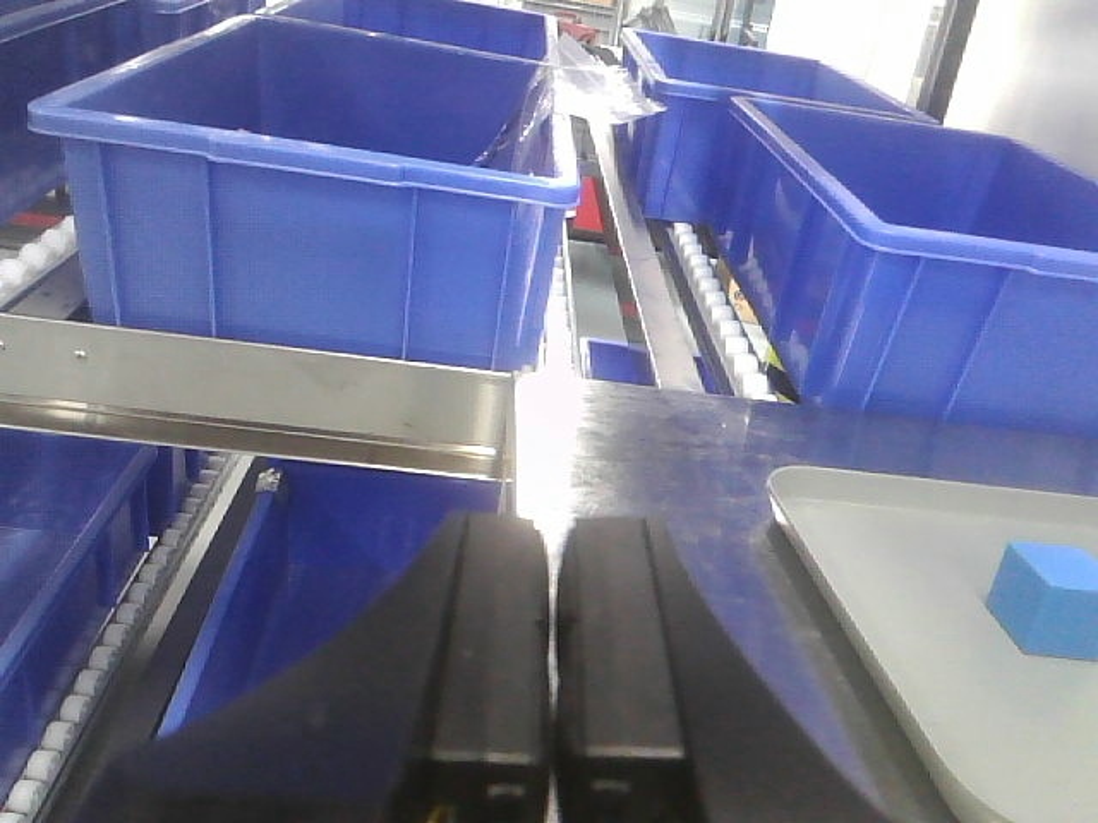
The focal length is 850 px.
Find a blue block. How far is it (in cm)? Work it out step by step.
Position in the image: (1043, 600)
Endpoints: (1042, 544), (1042, 655)
Apparent span = 655 - 544 = 111 px
True span ≈ 4.8 cm
Distance = focal length · true span / apparent span = 850 · 4.8 / 111 = 36.8 cm
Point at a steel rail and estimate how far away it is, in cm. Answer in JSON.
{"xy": [259, 396], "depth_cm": 62.6}
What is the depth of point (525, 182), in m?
0.549
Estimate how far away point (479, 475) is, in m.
0.664
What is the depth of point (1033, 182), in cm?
92.1
